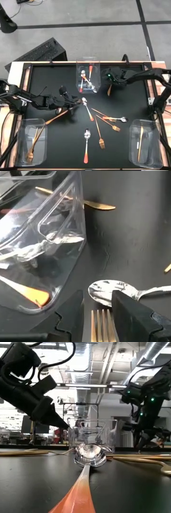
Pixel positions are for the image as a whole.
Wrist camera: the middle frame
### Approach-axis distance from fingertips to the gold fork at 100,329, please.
About 3.7 centimetres

